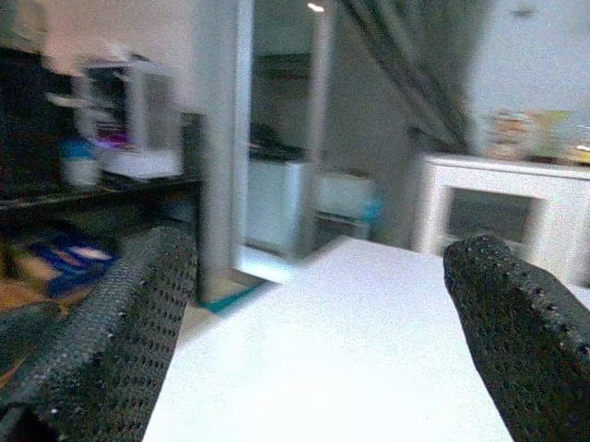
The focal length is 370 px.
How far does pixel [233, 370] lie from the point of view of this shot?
37.6 cm.
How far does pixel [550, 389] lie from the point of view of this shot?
6.4 cm.
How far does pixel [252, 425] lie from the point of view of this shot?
30.8 cm.
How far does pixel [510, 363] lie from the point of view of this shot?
7.5 cm.
